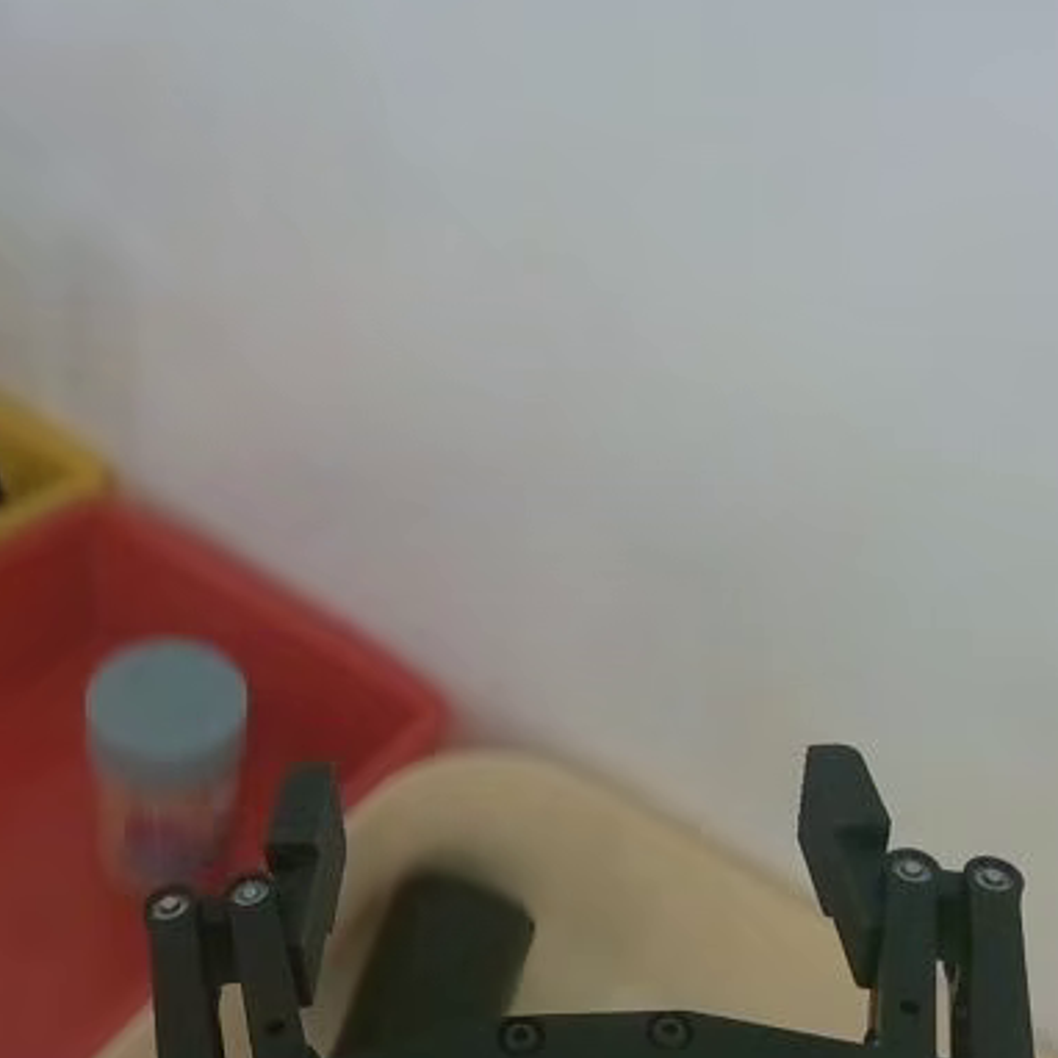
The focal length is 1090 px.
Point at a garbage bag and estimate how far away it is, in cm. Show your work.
Position in the image: (425, 951)
Endpoints: (370, 954), (508, 1003)
Apparent size = √((508 - 370)² + (1003 - 954)²) = 146 px
Real size ≈ 4.7 cm
Depth = focal length × real size / apparent size = 1090 × 4.7 / 146 = 35.1 cm
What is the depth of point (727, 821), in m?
0.361
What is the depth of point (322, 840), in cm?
15.8
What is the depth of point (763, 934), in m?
0.347
